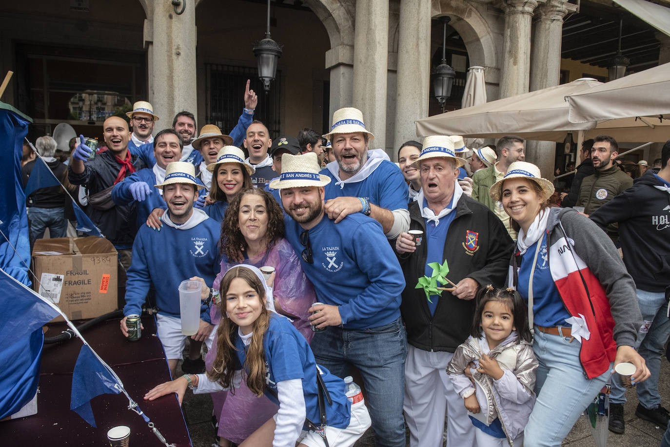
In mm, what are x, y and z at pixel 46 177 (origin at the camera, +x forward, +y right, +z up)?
(3230, -2057, 326)

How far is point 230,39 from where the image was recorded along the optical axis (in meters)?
11.3

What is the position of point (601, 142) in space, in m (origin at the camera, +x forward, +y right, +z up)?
(5.11, 3.01, 0.91)

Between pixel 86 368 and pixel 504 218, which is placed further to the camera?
pixel 504 218

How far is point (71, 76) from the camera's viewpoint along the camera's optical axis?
1016cm

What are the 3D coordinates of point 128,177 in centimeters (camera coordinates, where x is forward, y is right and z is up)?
(412, -188, 42)

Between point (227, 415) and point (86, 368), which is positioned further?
point (227, 415)

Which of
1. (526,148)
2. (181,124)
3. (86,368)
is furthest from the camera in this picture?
(526,148)

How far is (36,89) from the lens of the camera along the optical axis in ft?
32.7

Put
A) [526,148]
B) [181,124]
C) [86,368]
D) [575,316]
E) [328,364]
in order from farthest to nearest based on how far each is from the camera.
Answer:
[526,148], [181,124], [328,364], [575,316], [86,368]

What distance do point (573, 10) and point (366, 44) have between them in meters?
5.30

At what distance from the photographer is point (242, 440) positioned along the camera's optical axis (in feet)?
9.38

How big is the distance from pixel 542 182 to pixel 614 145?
3171 mm

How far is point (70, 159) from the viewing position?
4254 mm

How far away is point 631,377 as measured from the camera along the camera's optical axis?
86.5 inches

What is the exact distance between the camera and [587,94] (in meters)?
4.68

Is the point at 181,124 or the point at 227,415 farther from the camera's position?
the point at 181,124

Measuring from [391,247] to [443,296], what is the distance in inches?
19.2

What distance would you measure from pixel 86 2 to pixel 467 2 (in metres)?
7.93

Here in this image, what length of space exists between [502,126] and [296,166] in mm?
4197

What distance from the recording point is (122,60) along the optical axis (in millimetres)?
10531

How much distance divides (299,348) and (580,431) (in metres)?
2.82

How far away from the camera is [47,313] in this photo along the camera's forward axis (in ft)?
6.36
